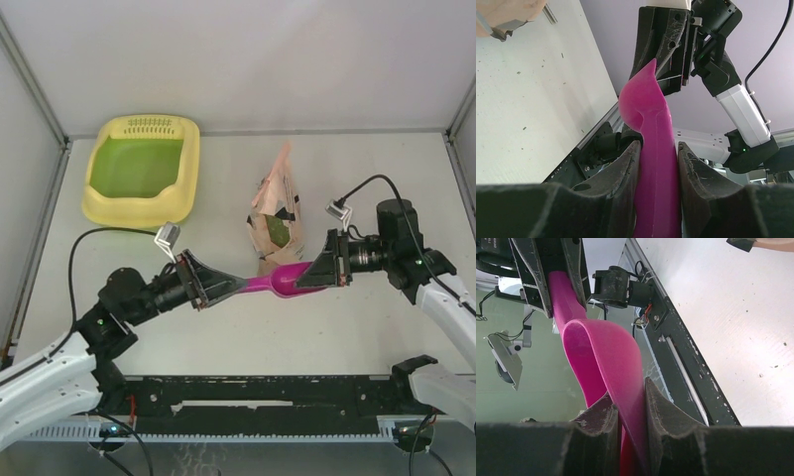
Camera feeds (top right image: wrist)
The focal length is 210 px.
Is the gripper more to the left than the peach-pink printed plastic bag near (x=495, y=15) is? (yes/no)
No.
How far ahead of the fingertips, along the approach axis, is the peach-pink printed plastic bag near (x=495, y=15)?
9.8 cm.
